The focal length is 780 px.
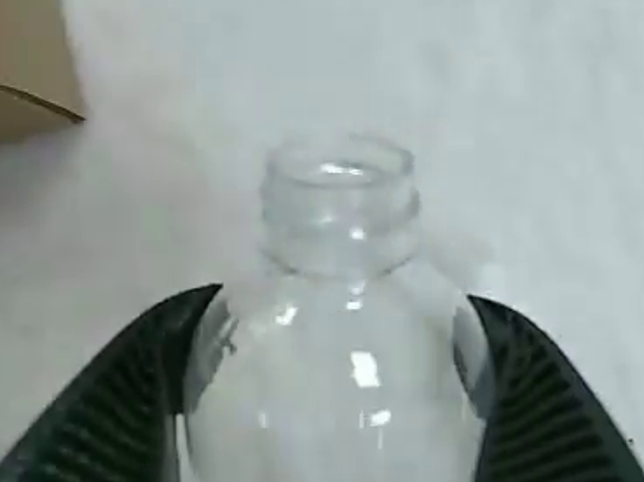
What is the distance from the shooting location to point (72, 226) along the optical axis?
0.232 metres

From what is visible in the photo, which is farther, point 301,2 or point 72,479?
point 301,2

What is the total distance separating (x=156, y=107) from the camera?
22.9 cm

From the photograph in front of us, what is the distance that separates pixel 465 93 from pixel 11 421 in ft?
0.531

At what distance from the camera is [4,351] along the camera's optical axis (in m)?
0.235

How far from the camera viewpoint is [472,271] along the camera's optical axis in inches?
8.64

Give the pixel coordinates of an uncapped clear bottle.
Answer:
[341, 206]

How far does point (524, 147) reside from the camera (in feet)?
0.713

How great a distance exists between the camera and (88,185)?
0.760ft

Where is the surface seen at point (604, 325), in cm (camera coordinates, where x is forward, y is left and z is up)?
(21.6, -7.8, -2.3)

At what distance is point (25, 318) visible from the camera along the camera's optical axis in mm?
234

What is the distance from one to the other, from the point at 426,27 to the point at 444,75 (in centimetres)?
1.5

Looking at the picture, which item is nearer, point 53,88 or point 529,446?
point 529,446

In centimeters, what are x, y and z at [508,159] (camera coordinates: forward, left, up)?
(21.8, -5.2, 2.3)

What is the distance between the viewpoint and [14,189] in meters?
0.234

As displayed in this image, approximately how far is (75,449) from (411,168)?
14.3 centimetres

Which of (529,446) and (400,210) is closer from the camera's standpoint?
(529,446)

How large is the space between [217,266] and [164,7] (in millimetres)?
76
